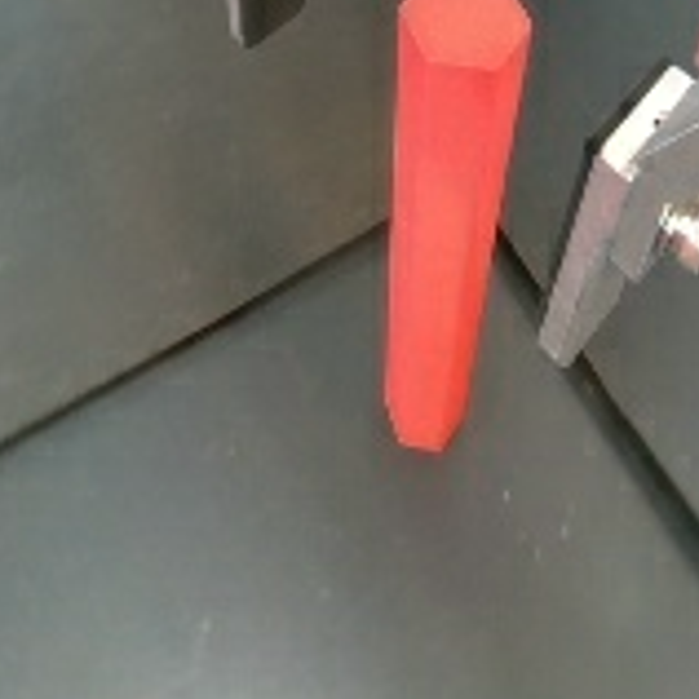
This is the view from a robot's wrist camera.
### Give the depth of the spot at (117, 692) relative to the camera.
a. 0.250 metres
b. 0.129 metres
a

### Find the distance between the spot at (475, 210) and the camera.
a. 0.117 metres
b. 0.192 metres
b

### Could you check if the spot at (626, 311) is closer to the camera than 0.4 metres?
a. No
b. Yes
b

